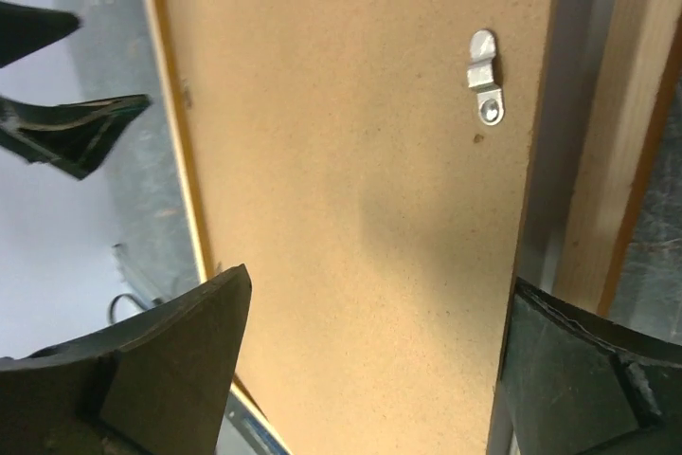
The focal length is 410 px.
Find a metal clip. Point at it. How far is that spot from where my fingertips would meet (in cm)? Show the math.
Where the fingertips would meet: at (364, 275), depth ≈ 15.0 cm
Metal clip: at (487, 89), depth ≈ 11.6 cm
Ahead = object depth - fingertip depth = 11.6 - 15.0 = -3.4 cm
Right of the fingertips ≈ 3.5 cm
Down from the fingertips ≈ -5.6 cm
Total distance = sqrt(ahead^2 + right^2 + down^2) = sqrt((-3.4)^2 + 3.5^2 + (-5.6)^2) = 7.4 cm
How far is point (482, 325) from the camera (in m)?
0.14
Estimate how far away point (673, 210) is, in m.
0.12
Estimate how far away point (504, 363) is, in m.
0.13
